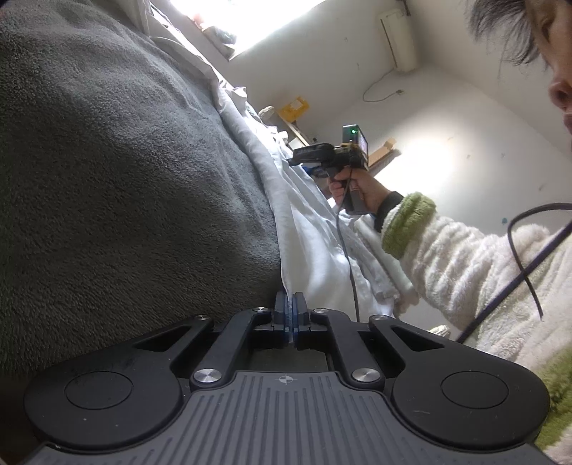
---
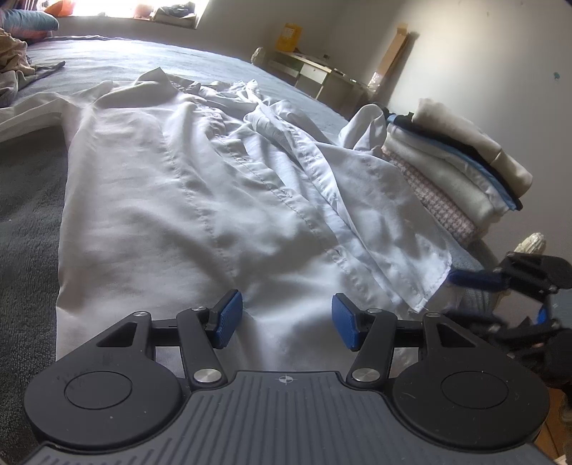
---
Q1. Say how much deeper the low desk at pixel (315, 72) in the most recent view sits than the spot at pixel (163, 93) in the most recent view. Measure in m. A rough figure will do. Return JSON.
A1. {"answer_m": 1.3}

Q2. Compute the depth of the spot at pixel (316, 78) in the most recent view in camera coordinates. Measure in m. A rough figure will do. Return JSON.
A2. {"answer_m": 1.7}

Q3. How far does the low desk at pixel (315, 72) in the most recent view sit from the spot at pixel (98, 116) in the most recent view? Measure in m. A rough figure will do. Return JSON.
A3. {"answer_m": 1.8}

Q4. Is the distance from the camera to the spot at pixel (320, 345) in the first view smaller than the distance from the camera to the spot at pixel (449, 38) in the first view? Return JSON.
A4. {"answer": true}

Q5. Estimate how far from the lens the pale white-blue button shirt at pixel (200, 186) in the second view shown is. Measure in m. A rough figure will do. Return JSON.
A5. {"answer_m": 0.2}

